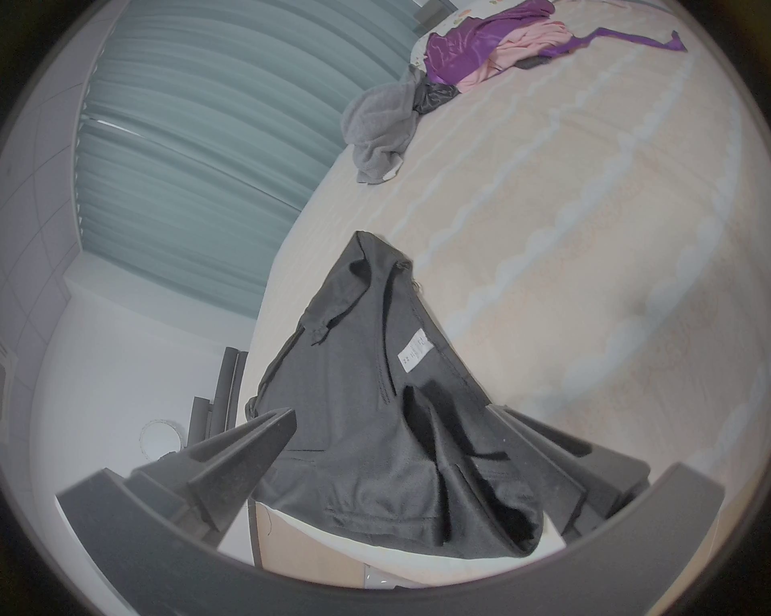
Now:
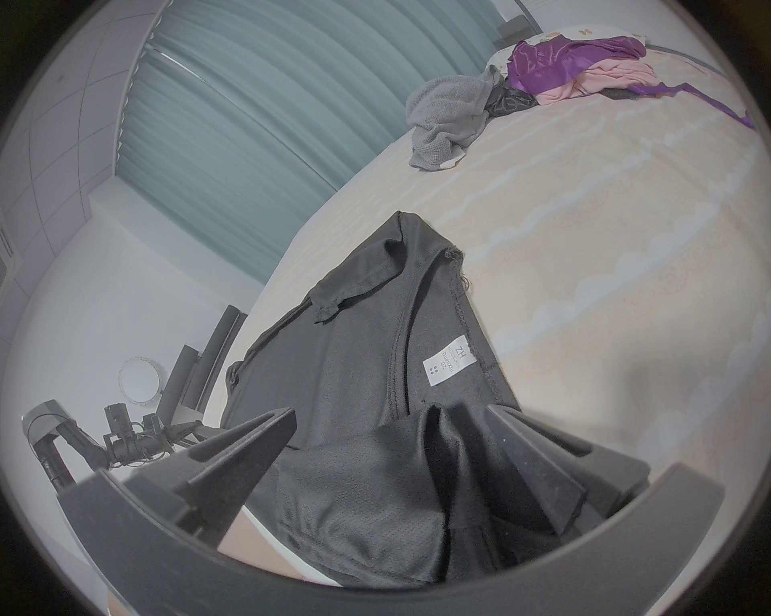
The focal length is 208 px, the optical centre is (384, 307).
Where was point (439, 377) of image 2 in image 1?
[411, 364]
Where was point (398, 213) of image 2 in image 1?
[356, 233]
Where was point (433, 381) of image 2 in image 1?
[407, 369]
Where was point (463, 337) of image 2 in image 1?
[421, 330]
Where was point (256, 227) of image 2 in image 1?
[232, 265]
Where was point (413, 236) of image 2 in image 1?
[371, 255]
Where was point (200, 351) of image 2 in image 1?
[211, 399]
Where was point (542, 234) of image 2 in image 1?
[468, 231]
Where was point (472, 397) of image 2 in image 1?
[436, 373]
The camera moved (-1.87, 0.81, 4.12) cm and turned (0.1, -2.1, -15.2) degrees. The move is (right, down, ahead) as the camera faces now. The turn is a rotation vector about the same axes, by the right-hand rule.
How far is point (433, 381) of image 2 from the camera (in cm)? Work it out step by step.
Same point in image 1: (407, 369)
Lens distortion: small
Without the rotation = (407, 369) rotated by (-0.1, 2.1, 15.2) degrees = (397, 374)
Disparity in x = 397 − 433 = -36 px
Pixels from centre = 397 − 384 = 13 px
Depth = (focal length × move right − pixels from centre × move ahead) ÷ disparity = (208 × (-1.87) − 13 × 4.12) ÷ (-36) = (-388.96 − 53.56) ÷ (-36) = -442.52 ÷ (-36) = 12.3 cm
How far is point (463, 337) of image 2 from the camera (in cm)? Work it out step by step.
Same point in image 1: (421, 330)
Lens distortion: small
Without the rotation = (421, 330) rotated by (-0.1, 2.1, 15.2) degrees = (421, 340)
Disparity in x = 421 − 463 = -42 px
Pixels from centre = 421 − 384 = 37 px
Depth = (focal length × move right − pixels from centre × move ahead) ÷ disparity = (208 × (-1.87) − 37 × 4.12) ÷ (-42) = (-388.96 − 152.44) ÷ (-42) = -541.4 ÷ (-42) = 12.9 cm
